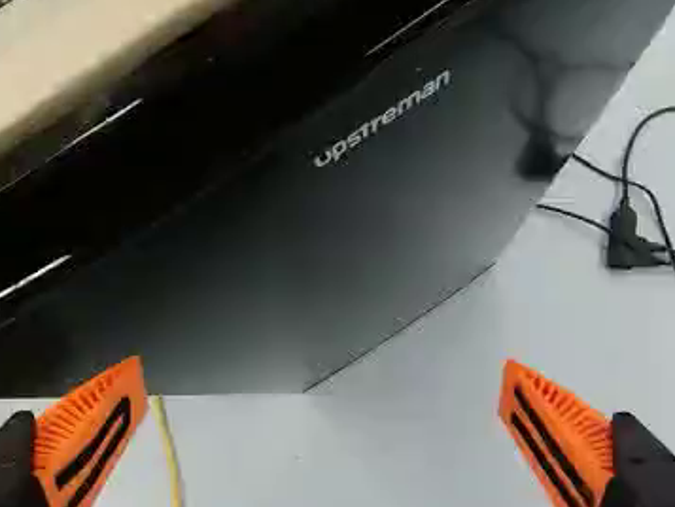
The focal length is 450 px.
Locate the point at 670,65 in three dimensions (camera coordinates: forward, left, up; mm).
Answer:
(988, -698, 394)

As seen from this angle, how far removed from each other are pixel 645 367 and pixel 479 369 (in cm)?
29.3

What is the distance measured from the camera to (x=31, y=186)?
6.35 inches

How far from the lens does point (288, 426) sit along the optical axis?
863mm

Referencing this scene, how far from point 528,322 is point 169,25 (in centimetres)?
86.0

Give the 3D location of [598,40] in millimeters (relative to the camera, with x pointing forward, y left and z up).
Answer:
(281, -155, 127)

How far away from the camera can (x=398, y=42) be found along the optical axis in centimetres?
17.8

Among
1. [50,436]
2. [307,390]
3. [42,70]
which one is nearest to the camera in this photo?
[50,436]

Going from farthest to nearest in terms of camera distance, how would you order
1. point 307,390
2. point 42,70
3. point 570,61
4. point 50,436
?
point 307,390
point 570,61
point 42,70
point 50,436

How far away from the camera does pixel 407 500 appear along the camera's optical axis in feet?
2.63

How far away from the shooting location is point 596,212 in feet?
3.03

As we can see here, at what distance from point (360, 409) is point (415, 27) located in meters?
0.78

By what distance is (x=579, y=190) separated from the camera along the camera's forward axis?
943 mm

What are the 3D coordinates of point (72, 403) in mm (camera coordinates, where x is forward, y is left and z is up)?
(143, 87, -49)

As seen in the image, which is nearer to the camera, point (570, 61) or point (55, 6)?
point (55, 6)

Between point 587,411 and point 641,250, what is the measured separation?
886 mm

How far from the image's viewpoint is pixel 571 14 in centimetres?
23.5

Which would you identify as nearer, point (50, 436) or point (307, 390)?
point (50, 436)

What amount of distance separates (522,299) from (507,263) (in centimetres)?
7.7

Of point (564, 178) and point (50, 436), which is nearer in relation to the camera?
point (50, 436)

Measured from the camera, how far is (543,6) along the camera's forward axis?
21.2cm

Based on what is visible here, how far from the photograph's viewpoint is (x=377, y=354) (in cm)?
88.2

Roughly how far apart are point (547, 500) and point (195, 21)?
90.4 cm
